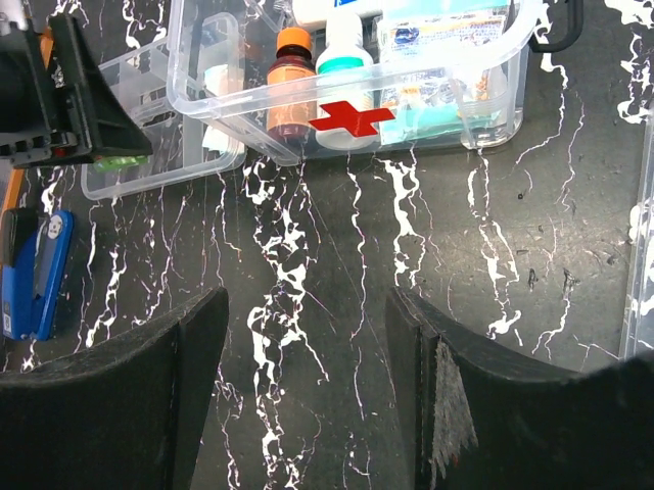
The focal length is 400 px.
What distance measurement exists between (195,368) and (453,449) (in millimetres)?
69

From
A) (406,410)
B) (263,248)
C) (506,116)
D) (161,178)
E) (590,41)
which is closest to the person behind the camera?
(406,410)

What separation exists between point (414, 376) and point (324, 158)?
26.2cm

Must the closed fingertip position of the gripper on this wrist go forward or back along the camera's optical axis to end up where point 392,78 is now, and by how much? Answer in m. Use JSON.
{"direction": "forward", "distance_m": 0.050}

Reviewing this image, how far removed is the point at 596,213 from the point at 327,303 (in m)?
0.197

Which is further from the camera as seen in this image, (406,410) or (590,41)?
(590,41)

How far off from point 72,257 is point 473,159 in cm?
44.5

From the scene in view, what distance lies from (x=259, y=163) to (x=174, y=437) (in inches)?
11.94

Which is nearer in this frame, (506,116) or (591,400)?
(591,400)

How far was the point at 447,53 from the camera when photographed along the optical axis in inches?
7.38

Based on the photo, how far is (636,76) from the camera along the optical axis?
0.256 metres

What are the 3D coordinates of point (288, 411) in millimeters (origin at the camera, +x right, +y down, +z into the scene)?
(-32, 133, 326)

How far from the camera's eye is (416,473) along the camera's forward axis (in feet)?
0.343

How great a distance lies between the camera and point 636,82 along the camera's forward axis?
0.839 feet

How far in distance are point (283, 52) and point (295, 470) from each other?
0.338m

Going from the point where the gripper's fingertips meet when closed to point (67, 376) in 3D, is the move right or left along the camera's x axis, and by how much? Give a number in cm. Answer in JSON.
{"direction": "left", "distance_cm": 3.4}

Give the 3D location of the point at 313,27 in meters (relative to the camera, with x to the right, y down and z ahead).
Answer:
(-0.012, -0.188, 0.338)

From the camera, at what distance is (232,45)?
309mm

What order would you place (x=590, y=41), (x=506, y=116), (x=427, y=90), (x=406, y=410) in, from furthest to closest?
(x=590, y=41)
(x=506, y=116)
(x=427, y=90)
(x=406, y=410)

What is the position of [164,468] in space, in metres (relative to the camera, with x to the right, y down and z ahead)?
(-0.036, 0.049, 0.088)

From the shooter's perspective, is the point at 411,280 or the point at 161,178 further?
the point at 161,178

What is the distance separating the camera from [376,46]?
336 millimetres

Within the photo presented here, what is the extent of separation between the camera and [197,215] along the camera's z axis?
0.393 m

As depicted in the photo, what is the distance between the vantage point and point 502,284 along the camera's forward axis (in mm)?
273

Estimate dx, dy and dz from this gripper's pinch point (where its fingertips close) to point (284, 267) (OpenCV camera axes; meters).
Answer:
(-0.029, 0.000, 0.196)

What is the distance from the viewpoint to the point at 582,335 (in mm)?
250

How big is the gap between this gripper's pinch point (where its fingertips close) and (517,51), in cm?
14.4
